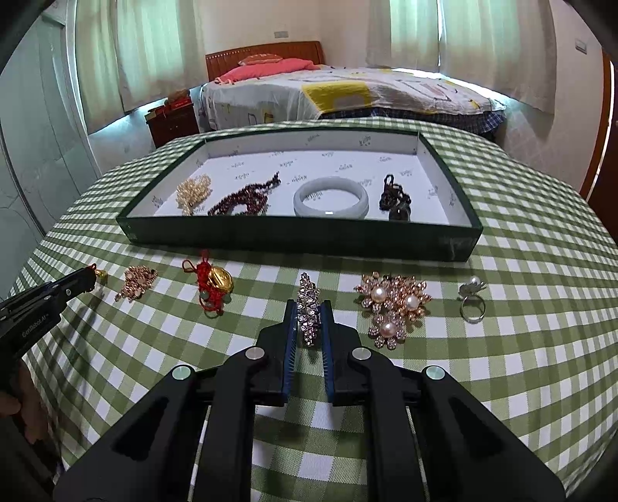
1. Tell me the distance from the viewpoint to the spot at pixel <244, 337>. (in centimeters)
13.4 centimeters.
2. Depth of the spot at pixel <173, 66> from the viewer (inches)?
60.1 inches.
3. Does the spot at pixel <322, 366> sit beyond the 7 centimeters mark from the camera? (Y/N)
Y.
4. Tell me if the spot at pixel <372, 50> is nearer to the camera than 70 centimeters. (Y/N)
N.
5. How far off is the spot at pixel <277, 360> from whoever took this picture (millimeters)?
74 millimeters.
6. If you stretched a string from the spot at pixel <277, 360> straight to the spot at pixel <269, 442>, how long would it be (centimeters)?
6.2 centimeters.
